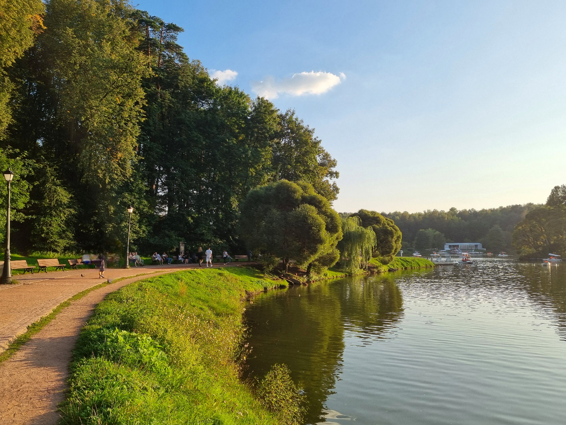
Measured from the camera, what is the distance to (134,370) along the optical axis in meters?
7.32

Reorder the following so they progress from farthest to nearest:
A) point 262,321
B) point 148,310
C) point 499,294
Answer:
1. point 499,294
2. point 262,321
3. point 148,310

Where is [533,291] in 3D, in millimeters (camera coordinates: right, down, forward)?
(20817, 6540, 33948)

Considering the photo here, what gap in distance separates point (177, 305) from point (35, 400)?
34.1 feet

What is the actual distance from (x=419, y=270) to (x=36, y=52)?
5536cm

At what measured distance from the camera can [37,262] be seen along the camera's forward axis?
27289mm

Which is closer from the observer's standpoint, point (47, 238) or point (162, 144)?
point (47, 238)

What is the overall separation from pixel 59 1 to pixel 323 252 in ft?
99.0

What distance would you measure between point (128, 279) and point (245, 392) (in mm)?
15113

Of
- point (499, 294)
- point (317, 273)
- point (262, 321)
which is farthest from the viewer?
point (317, 273)

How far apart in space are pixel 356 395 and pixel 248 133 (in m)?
42.7

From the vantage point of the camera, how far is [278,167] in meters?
53.0

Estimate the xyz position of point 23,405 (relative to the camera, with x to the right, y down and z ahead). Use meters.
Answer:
(-3.90, 2.91, 6.16)

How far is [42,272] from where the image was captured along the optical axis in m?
25.2

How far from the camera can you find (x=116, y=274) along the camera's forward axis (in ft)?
82.2

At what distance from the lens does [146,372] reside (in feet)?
25.3

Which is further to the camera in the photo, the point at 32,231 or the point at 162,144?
the point at 162,144

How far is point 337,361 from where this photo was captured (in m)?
13.7

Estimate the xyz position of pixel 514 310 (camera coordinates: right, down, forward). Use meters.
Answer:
(13.76, 5.82, 24.27)

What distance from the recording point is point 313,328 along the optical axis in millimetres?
18434

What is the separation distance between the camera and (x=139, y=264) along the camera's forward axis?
113ft

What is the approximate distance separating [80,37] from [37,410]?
3522cm

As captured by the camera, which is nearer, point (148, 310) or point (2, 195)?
point (148, 310)
